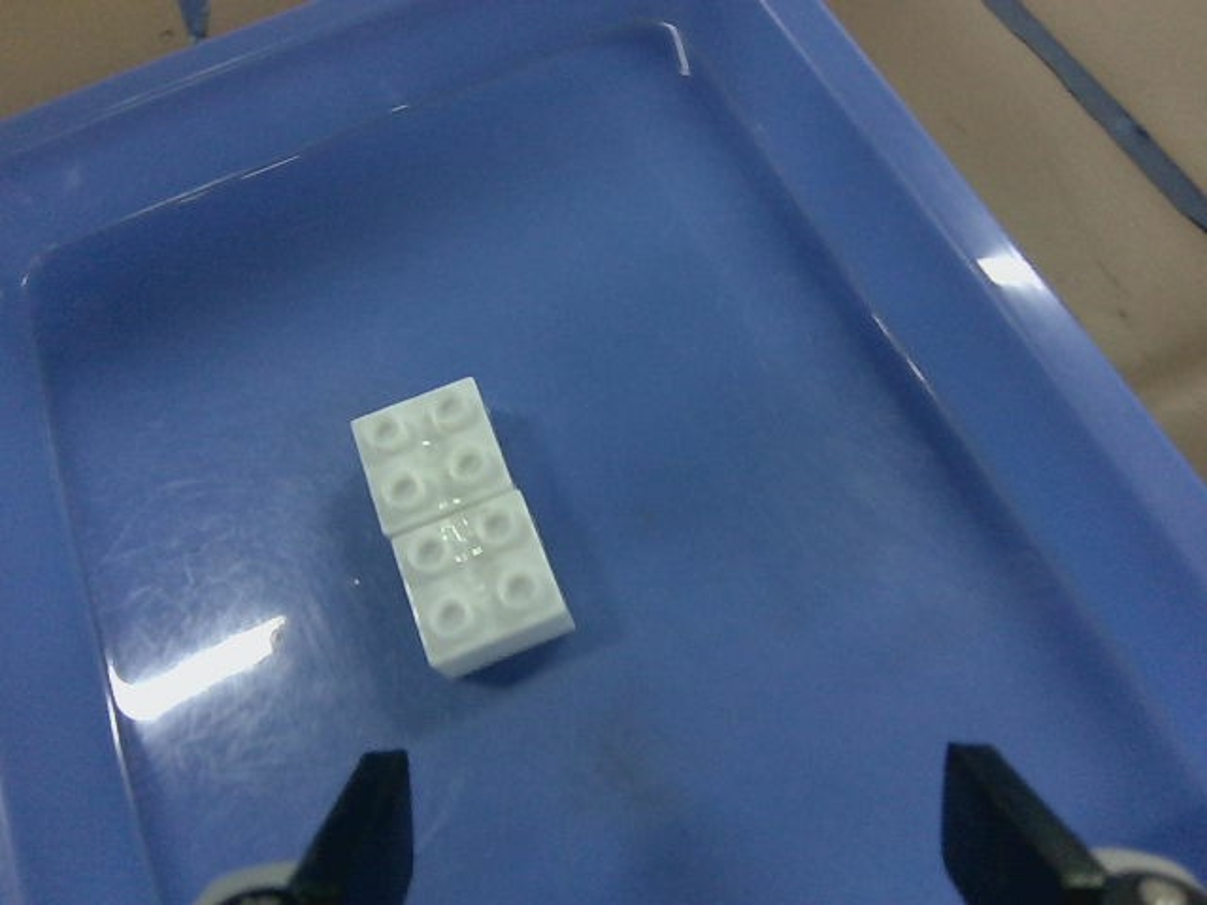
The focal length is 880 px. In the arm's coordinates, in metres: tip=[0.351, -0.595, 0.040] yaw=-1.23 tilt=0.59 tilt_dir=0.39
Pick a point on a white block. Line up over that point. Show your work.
White block: pixel (479, 583)
Where the gripper would land: (669, 793)
Offset right in the image ≈ -0.040 m
Offset up in the image ≈ 0.043 m
Image right, in the arm's axes = (cos(yaw), sin(yaw)) = (cos(-1.23), sin(-1.23)) = (0.334, -0.942)
Image up, in the arm's axes = (-sin(yaw), cos(yaw)) = (0.942, 0.334)
Move = offset right · image right + offset up · image up = -0.040 · (0.334, -0.942) + 0.043 · (0.942, 0.334) = (0.027, 0.052) m
Target = tip + move = (0.351, -0.595) + (0.027, 0.052) = (0.378, -0.543) m
Distance to move = √(0.027² + 0.052²) = 0.059 m
Lined up to begin with (within 0.02 m)? 0.059 ≥ 0.02, so no
